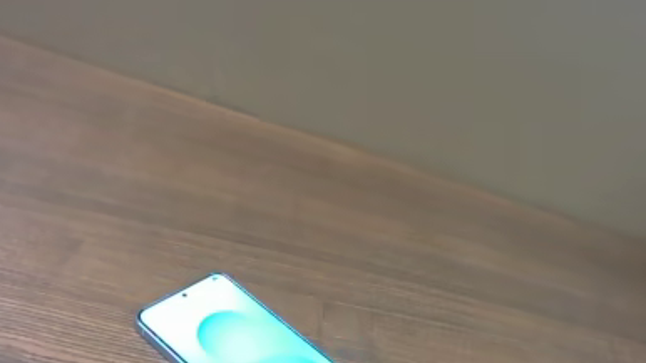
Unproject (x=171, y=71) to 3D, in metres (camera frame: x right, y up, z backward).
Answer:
(-0.159, 0.117, -0.599)

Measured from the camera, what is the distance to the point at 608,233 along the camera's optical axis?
68.5 cm

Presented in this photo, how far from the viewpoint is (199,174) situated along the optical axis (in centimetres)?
47.5

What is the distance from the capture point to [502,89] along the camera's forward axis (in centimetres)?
60.5

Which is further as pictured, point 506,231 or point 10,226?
point 506,231

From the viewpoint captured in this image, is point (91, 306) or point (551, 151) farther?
point (551, 151)

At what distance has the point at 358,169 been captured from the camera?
59.1 cm

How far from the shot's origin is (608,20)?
56.6 centimetres

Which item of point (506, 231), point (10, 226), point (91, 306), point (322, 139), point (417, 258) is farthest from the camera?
point (322, 139)

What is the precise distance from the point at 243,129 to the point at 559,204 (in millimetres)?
410

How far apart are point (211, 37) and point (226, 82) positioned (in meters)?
0.049

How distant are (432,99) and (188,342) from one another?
15.94 inches

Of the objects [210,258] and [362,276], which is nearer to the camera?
[210,258]

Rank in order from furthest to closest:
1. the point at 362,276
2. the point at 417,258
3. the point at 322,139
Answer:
the point at 322,139 → the point at 417,258 → the point at 362,276

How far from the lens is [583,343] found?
446 mm

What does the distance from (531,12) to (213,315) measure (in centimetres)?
44.9

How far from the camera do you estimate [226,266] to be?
0.384m

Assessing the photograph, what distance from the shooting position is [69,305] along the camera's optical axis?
0.312 m

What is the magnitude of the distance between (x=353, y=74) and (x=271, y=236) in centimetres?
24.3

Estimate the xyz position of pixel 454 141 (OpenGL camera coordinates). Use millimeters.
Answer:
(157, 47, -638)

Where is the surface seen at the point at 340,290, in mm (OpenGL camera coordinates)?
(14, -81, -403)

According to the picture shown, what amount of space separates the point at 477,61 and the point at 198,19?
0.976 ft

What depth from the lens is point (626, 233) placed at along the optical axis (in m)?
0.702
